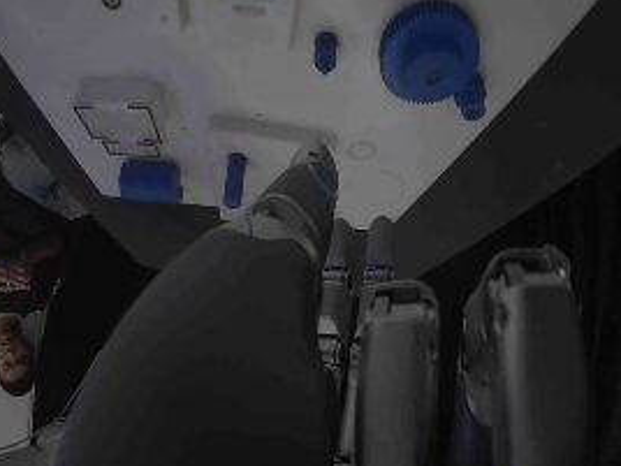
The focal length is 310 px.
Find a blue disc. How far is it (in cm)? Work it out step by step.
Position in the image: (427, 54)
Opposite edges: (429, 3), (429, 103)
Size in the image = 103 − 3 = 100 px
Real size ≈ 4.8 cm
Depth = focal length × real size / size in the image = 310 × 4.8 / 100 = 14.9 cm
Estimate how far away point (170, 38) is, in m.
0.174
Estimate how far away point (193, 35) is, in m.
0.172
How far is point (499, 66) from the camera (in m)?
0.150
